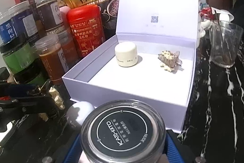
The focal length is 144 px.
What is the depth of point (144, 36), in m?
0.359
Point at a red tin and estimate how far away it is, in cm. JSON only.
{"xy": [85, 29], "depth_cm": 36.0}
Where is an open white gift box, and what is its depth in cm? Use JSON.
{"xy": [124, 95], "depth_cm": 20.3}
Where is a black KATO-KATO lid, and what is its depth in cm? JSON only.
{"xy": [123, 137], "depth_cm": 10.0}
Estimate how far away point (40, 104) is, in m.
0.139
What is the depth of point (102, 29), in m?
0.402
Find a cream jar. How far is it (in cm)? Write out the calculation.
Pixel: (126, 55)
Edge pixels: (115, 56), (137, 52)
Size in the image = sqrt((137 - 115)**2 + (56 - 52)**2) = 22 px
Physical size ~ 5.3 cm
Depth = focal length * physical size / size in the image = 144 * 5.3 / 22 = 34.7 cm
